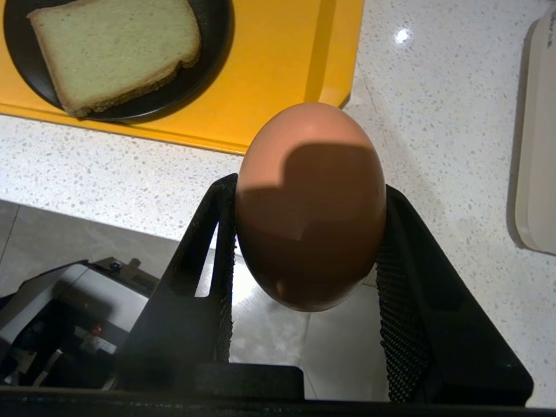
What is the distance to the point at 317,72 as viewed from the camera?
13.34 inches

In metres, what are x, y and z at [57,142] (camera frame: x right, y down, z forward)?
(-0.198, -0.059, 0.328)

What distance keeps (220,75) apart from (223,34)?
0.035m

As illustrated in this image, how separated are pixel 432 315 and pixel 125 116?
316 millimetres

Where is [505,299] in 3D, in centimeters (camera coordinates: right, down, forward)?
(20.3, 8.1, 33.6)

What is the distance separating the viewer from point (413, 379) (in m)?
0.075

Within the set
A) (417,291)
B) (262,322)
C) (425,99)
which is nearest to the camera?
(417,291)

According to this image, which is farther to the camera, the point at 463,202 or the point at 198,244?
the point at 463,202

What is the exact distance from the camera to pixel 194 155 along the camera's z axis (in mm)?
334

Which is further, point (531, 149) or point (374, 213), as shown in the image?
point (531, 149)

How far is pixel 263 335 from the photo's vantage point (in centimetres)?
111.7

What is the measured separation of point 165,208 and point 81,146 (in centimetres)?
9.5

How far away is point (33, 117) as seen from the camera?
321mm

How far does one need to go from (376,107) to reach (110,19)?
0.819 ft

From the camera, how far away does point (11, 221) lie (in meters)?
1.140

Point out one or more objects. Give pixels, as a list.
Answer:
- egg [310,202]

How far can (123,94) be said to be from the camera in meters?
0.312

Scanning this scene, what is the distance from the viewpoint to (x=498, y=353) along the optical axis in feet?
0.221
